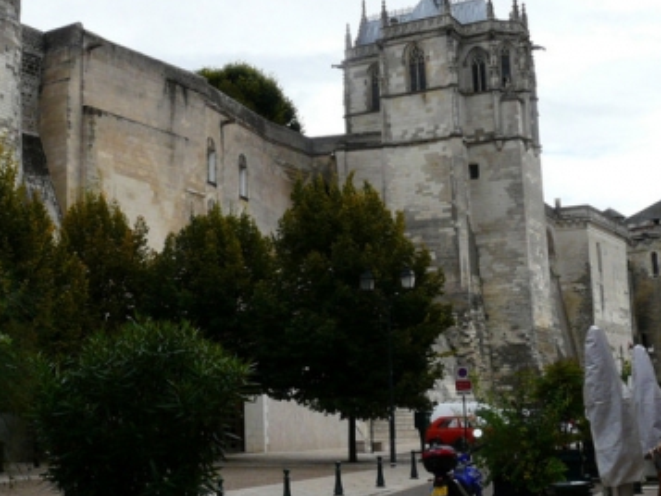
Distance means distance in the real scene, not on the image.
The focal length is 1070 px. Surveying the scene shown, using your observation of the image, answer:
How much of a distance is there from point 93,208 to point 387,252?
896cm

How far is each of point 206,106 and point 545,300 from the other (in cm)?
1979

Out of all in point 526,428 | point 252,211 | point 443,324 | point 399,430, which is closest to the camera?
point 526,428

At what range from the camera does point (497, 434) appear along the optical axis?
12.8m

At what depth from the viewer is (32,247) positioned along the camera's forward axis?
2677 cm

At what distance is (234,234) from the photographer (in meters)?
33.1

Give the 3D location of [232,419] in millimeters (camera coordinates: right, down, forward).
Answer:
(-512, 892, 5565)

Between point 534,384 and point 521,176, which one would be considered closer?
point 534,384

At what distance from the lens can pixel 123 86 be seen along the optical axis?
4013 cm

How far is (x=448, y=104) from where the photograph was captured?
2060 inches

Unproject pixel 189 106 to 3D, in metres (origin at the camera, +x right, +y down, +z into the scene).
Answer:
(-5.87, -5.90, 44.42)

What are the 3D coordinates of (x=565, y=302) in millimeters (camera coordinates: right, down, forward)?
(13608, 3163, 62655)

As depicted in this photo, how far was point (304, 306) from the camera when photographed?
3011cm

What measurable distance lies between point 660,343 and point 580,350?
854cm

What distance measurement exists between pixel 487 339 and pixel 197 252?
77.0ft

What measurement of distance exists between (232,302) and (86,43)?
13.1m

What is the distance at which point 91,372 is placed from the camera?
5.27 metres

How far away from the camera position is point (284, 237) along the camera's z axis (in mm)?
32781

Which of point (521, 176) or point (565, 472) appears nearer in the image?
point (565, 472)

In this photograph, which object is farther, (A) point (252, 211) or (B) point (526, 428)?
(A) point (252, 211)

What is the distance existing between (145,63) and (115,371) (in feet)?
124

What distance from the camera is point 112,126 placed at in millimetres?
39246

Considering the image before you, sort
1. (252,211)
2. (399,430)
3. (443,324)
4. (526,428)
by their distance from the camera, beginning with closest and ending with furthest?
(526,428), (443,324), (399,430), (252,211)
